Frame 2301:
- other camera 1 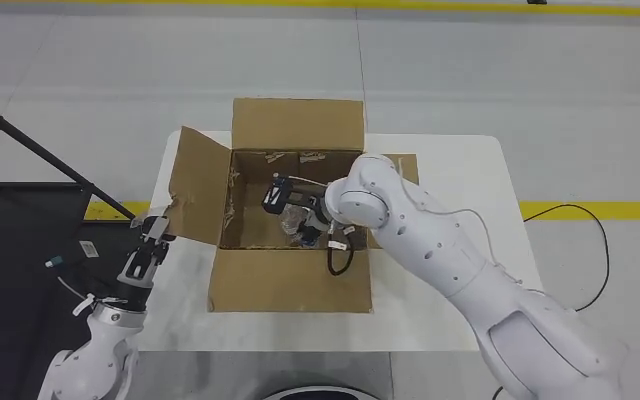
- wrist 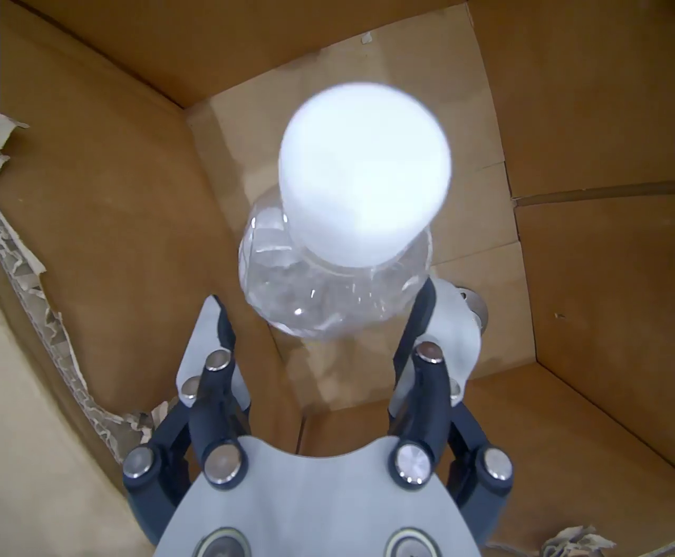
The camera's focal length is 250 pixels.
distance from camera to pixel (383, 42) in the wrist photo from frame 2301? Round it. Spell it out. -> Eighteen centimetres.
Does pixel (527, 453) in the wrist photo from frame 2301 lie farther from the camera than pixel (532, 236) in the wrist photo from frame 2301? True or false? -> False.
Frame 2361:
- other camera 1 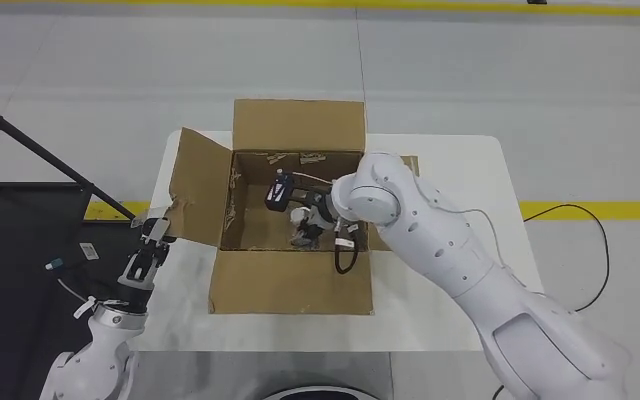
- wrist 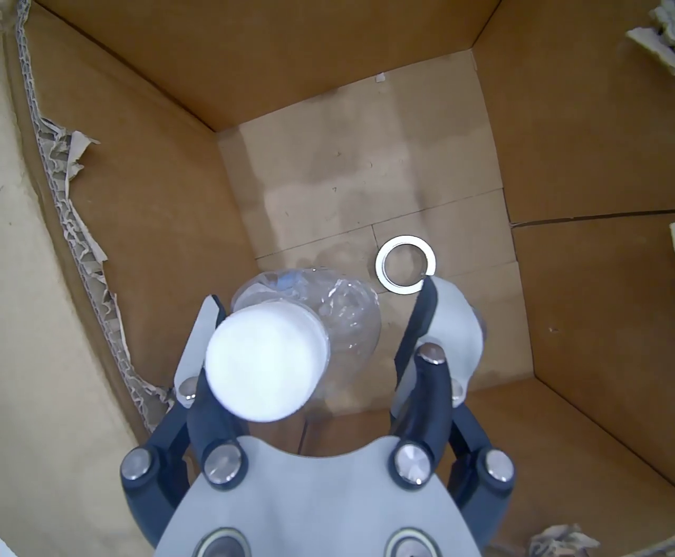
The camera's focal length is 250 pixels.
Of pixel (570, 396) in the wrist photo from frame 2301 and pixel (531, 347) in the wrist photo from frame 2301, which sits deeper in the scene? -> Pixel (531, 347) in the wrist photo from frame 2301.
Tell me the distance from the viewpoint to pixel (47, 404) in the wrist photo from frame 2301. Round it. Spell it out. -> Seven centimetres.
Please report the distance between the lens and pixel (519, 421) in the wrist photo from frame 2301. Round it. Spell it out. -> Nineteen centimetres.
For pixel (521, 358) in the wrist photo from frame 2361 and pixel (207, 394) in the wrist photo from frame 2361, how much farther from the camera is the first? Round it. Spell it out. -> Sixteen centimetres.
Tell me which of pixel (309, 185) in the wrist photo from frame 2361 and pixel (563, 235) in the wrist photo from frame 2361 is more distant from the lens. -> Pixel (309, 185) in the wrist photo from frame 2361.
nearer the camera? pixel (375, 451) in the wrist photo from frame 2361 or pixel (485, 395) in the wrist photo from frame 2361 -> Pixel (375, 451) in the wrist photo from frame 2361.
